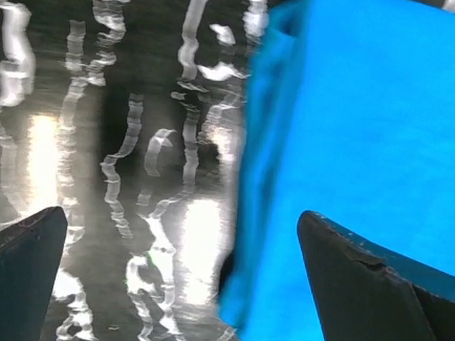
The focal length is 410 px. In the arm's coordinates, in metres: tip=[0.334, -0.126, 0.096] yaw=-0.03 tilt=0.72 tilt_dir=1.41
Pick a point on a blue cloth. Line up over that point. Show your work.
Blue cloth: at (385, 108)
Spot straight below the gripper: (165, 181)
Offset right in the picture ≈ 0.115 m
Offset up in the picture ≈ 0.042 m
Picture right, in the arm's axes = (cos(yaw), sin(yaw)) = (cos(-0.03), sin(-0.03)) = (1.000, -0.030)
Picture up, in the arm's axes = (-sin(yaw), cos(yaw)) = (0.030, 1.000)
Move = offset right × picture right + offset up × picture up = 0.115 × (1.000, -0.030) + 0.042 × (0.030, 1.000) = (0.116, 0.039) m
New position = tip + move = (0.334, -0.126) + (0.116, 0.039) = (0.450, -0.087) m
Length of the move = √(0.116² + 0.039²) = 0.122 m
Lined up to begin with (within 0.02 m)? 0.122 ≥ 0.02, so no
